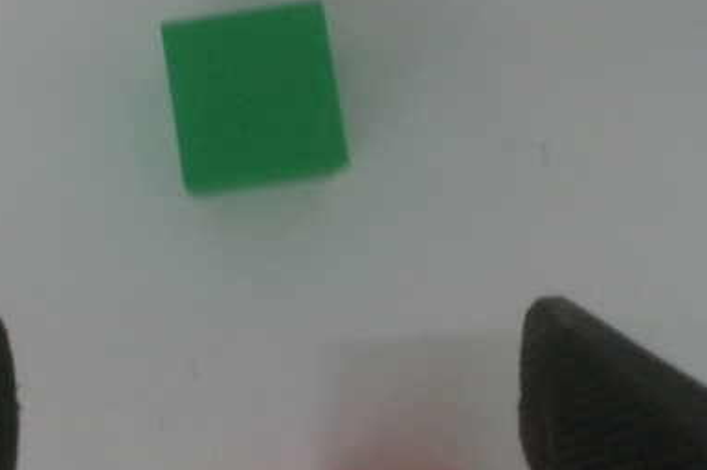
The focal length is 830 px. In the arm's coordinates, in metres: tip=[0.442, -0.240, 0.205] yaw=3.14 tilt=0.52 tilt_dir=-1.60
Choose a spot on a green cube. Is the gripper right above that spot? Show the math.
Green cube: pixel (248, 61)
Spot straight below the gripper: (265, 312)
Error right in the image ≈ -0.002 m
Error up in the image ≈ 0.078 m
Image right, in the arm's axes = (cos(yaw), sin(yaw)) = (cos(3.14), sin(3.14)) = (-1.000, 0.002)
Image up, in the arm's axes = (-sin(yaw), cos(yaw)) = (-0.002, -1.000)
Move = error right × image right + error up × image up = -0.002 × (-1.000, 0.002) + 0.078 × (-0.002, -1.000) = (0.002, -0.078) m
New position = tip + move = (0.442, -0.240) + (0.002, -0.078) = (0.444, -0.318) m
Length of the move = √(0.002² + (-0.078)²) = 0.078 m
Lined up (within 0.02 m)? 0.078 ≥ 0.02, so no
